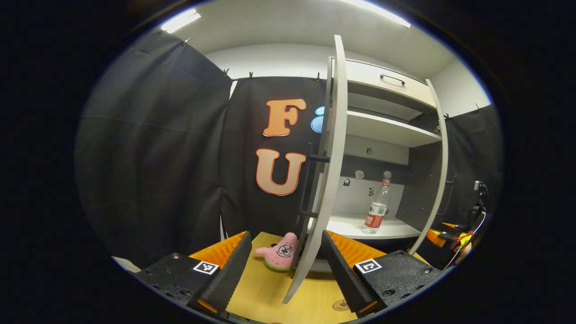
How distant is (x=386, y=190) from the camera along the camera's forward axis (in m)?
0.38

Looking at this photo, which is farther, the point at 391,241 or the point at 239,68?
the point at 239,68

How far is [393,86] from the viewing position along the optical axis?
1.227 ft

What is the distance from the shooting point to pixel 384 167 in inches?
24.16

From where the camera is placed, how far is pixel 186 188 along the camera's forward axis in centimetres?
57.3

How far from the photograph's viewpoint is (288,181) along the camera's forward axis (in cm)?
82.9

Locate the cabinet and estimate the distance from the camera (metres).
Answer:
(383, 130), 0.482 metres

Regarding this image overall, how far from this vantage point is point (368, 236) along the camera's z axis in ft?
1.23

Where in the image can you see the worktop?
(270, 292)

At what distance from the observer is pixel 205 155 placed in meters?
0.72

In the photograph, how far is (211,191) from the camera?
2.478 feet

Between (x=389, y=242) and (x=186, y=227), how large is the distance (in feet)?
3.40

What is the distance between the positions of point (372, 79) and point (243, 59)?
133.4cm

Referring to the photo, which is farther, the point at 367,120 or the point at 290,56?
the point at 290,56

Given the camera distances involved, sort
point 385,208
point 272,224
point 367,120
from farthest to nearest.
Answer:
point 272,224, point 367,120, point 385,208

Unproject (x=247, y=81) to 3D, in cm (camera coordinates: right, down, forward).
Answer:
(-33.6, -78.1, 98.4)

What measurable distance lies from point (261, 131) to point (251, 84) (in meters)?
0.50

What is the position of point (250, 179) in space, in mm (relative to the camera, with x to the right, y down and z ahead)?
(-232, 112, 884)

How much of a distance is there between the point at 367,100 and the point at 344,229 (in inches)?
24.72
